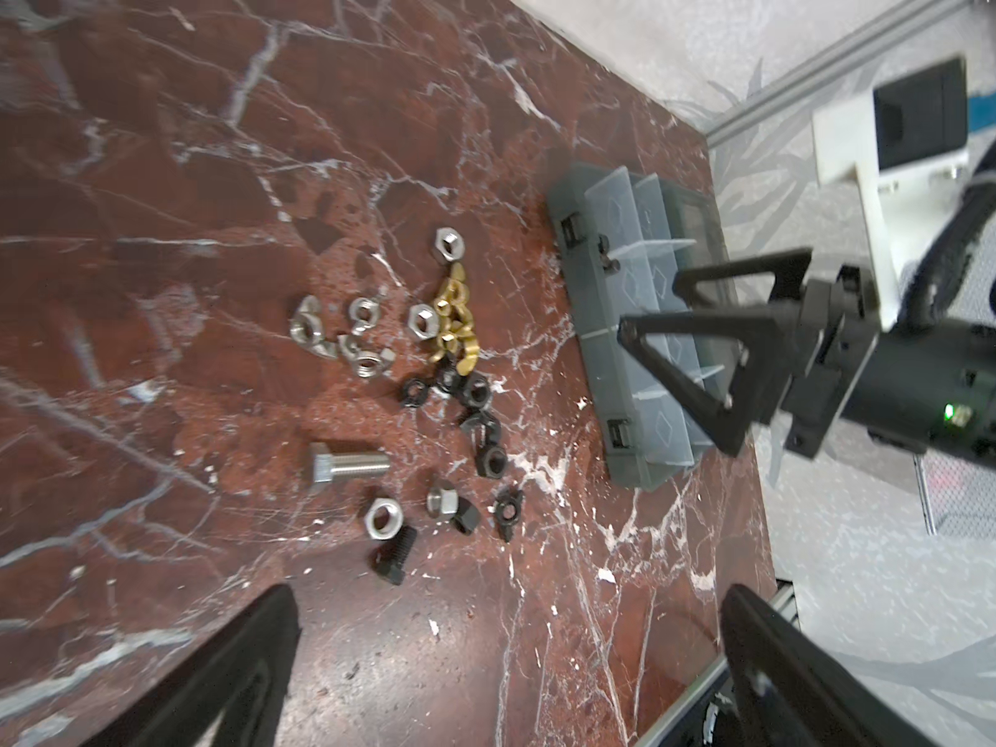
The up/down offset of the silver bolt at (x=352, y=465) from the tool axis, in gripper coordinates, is 0.07 m down.
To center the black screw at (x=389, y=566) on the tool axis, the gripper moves 0.08 m to the left and 0.13 m down.
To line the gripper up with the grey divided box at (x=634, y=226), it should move 0.13 m to the right and 0.02 m up.
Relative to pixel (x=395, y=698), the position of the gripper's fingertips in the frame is higher.
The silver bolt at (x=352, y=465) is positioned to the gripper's left.
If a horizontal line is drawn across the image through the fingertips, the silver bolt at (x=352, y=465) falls above it.
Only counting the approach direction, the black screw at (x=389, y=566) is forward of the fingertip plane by 0.12 m.
